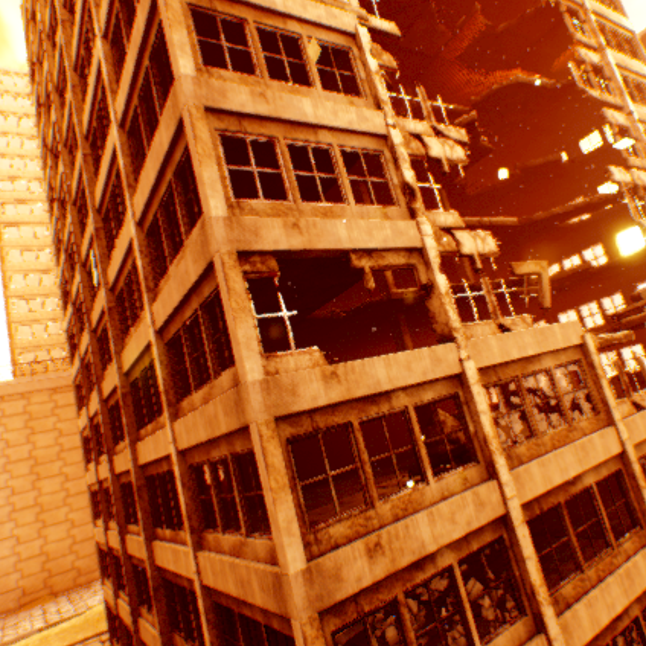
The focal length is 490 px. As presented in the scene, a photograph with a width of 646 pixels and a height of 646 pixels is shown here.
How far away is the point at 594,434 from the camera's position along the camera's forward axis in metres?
12.2

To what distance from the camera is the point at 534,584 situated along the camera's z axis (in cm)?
968

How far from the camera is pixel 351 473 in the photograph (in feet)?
64.8

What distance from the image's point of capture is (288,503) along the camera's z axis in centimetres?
785

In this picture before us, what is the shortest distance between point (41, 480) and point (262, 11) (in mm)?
45647

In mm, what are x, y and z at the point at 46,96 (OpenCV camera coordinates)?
(-15321, -12647, 27938)

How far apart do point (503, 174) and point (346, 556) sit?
1505 cm

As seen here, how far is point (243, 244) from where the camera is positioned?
887 cm

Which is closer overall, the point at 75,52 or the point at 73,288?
the point at 75,52

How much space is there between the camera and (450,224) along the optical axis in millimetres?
12158

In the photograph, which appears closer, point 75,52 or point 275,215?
point 275,215

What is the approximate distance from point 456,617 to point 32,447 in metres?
44.2

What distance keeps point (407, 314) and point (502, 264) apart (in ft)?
37.6

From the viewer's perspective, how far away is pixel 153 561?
15545mm

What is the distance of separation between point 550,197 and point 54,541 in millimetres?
47594

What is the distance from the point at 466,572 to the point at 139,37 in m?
16.4

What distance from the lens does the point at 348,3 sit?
12855 mm

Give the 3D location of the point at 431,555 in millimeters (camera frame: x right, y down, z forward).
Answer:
(2033, 4273, 8965)

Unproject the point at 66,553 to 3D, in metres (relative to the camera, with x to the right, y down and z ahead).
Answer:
(-21.88, 19.80, 43.81)

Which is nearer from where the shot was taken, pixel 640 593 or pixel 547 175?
pixel 640 593

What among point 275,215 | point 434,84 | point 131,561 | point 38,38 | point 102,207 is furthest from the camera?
point 38,38

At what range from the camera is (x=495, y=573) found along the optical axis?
43.7ft

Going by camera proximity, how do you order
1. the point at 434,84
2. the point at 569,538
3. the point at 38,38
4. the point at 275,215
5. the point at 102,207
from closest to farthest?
the point at 275,215 < the point at 569,538 < the point at 102,207 < the point at 434,84 < the point at 38,38
